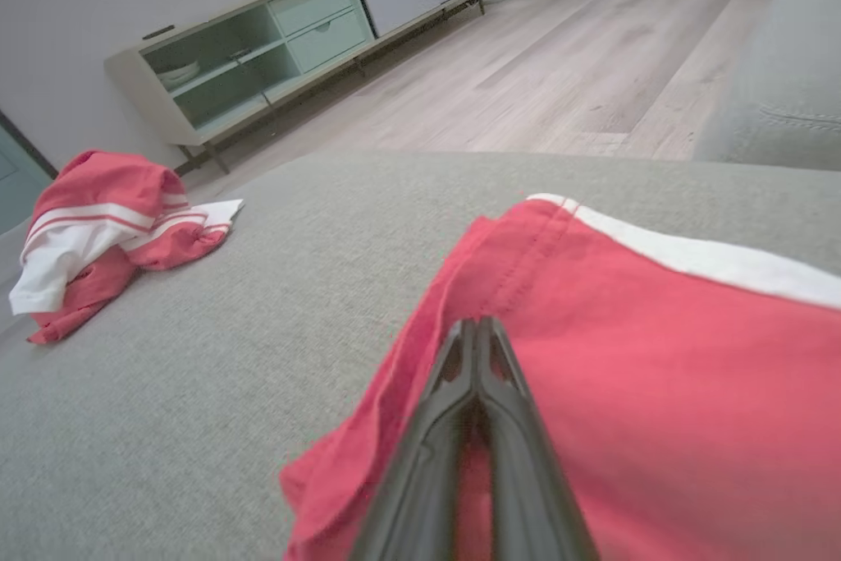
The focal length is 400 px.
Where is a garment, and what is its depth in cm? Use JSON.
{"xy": [115, 225], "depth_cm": 28.6}
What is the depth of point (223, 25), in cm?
161.5
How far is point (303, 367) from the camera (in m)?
0.175
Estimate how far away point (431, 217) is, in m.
0.241
